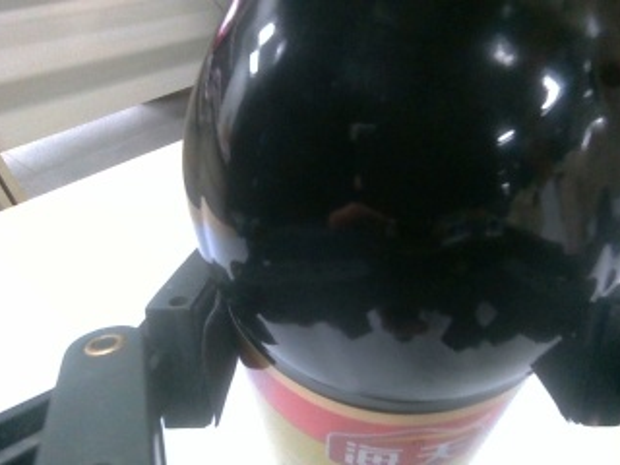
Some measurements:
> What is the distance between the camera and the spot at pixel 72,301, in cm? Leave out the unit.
24.7
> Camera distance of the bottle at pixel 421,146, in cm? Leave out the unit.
4.6
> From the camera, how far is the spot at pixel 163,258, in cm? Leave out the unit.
27.2
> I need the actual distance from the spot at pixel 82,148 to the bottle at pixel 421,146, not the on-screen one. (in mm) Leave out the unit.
1674
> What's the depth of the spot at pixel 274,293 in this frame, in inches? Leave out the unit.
2.4
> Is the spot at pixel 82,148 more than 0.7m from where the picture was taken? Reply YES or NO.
YES
